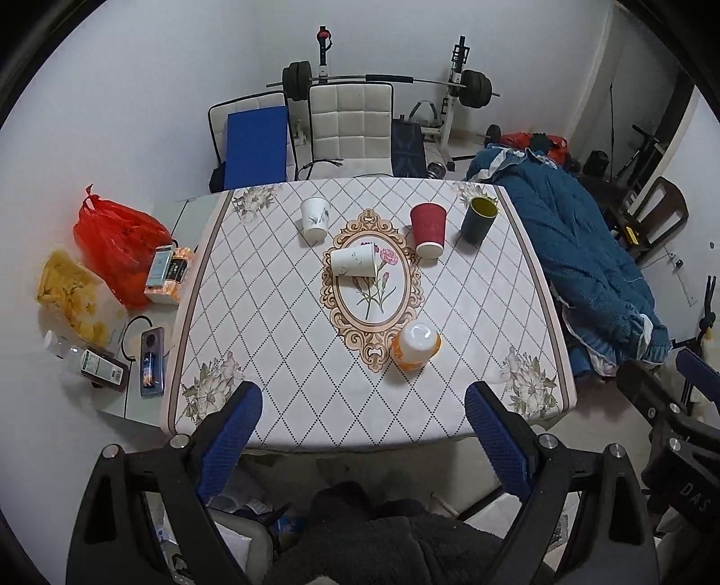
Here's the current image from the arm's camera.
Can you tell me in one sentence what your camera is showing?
My camera shows a table with a patterned cloth and several cups on it, in a room with chairs and a barbell at the back.
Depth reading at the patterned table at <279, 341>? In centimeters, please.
approx. 51 cm
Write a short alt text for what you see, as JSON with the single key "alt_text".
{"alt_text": "Cups on a table with a diamond-patterned cloth, seen from above between black and blue gripper fingers"}
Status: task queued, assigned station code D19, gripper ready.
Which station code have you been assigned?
My assigned station code is D19.
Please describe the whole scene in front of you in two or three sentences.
I'm looking down at a table covered with a white diamond-patterned cloth with floral decorations, with a few cups standing on it and a white one lying on its side. Behind it are pale padded chairs and a barbell on a rack, with blue quilted fabric to the right and a red plastic bag to the left. Black gripper fingers with blue pads reach in from the bottom.
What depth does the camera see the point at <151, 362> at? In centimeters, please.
approx. 46 cm
